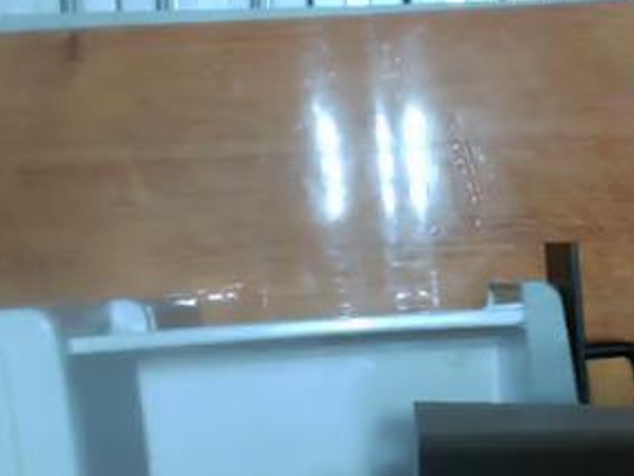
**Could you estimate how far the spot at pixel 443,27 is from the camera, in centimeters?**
Approximately 47.7 centimeters

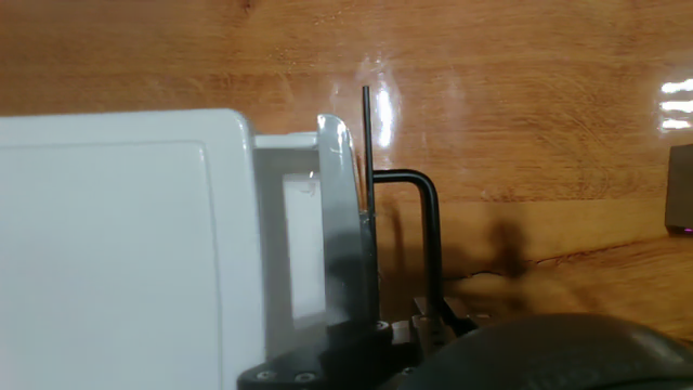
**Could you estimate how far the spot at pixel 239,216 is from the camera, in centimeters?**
Approximately 17.1 centimeters

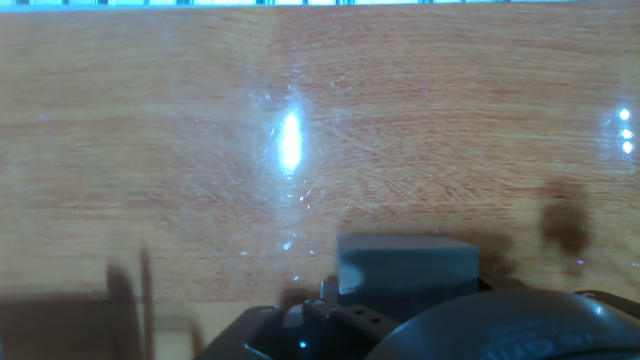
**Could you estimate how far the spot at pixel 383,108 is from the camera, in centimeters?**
Approximately 25.5 centimeters

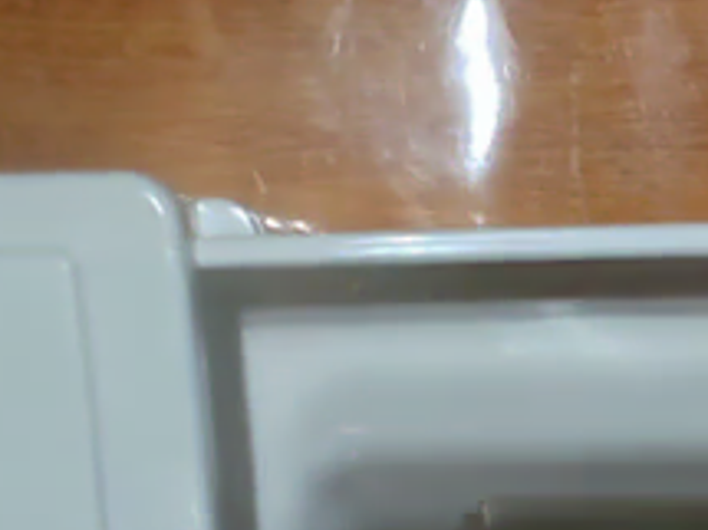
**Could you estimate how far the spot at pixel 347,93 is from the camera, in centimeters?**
Approximately 41.0 centimeters

